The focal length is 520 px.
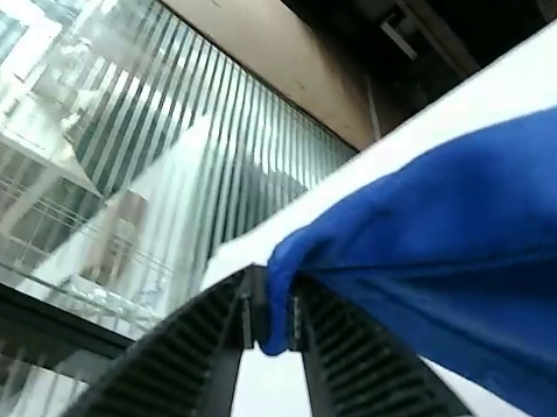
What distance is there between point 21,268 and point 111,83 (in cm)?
50.3

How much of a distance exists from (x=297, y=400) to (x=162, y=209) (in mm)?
644

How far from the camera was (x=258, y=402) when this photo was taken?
546 millimetres

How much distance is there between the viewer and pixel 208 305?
4.52 inches

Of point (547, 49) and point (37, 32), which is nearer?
point (547, 49)

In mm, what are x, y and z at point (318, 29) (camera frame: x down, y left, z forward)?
(-671, -151, 1967)

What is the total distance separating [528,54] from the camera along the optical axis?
0.53 m

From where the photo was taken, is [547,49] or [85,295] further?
[85,295]

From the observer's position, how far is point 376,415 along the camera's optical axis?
84 millimetres

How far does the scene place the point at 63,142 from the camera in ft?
3.39

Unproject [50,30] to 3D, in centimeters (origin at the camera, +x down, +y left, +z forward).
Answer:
(-38.2, 48.9, 115.5)

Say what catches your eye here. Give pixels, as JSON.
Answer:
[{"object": "blue shirt", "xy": [510, 227]}]

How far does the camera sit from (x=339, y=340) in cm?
10.2

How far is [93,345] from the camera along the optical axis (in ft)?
2.22

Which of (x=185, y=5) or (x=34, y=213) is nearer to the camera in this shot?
(x=34, y=213)

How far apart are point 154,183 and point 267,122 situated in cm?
48.7

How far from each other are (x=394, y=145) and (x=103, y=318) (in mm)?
528

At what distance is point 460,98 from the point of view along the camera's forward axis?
0.57m
